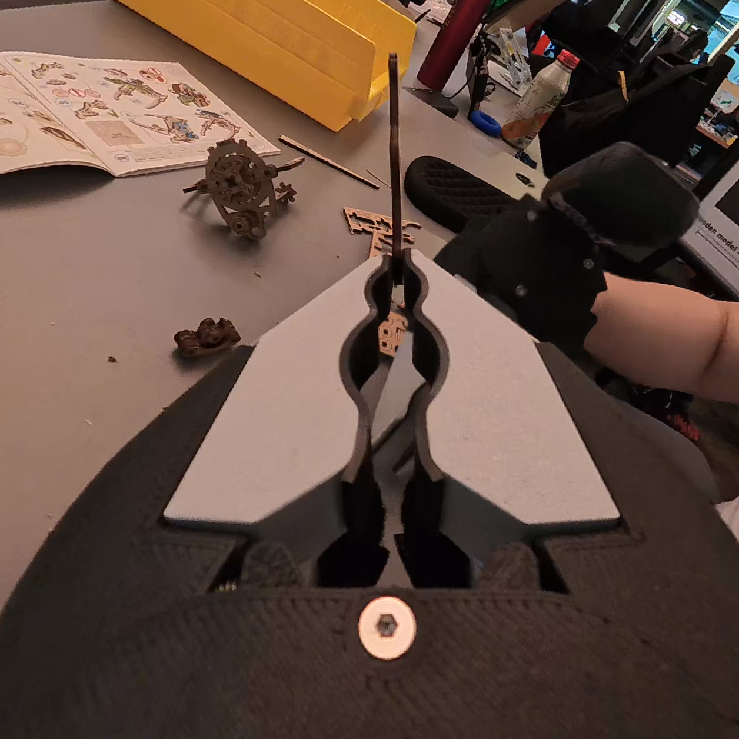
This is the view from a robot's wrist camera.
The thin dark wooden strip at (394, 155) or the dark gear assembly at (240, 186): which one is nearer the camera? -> The thin dark wooden strip
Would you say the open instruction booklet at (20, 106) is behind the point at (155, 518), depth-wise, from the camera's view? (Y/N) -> Y
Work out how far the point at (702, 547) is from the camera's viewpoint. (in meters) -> 0.063 meters
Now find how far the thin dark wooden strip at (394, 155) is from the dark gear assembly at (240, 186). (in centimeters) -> 19.0 centimeters
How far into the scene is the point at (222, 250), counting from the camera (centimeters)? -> 31.0 centimeters
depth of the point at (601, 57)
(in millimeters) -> 1556 millimeters
